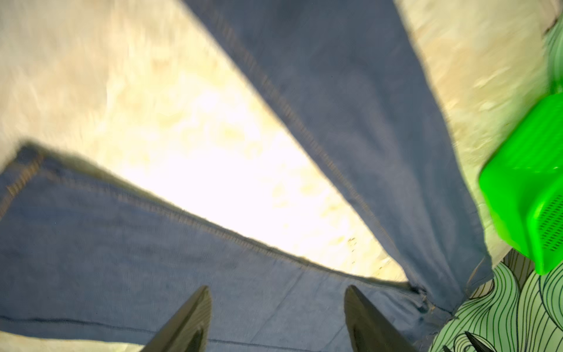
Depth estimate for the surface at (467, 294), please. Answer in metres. 0.63 m
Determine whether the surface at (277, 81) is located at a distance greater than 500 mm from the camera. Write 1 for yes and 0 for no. 0
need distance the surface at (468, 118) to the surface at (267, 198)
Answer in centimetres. 35 cm
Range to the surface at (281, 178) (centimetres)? 23 cm
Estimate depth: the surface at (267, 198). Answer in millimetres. 232 mm
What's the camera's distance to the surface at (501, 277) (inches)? 26 in
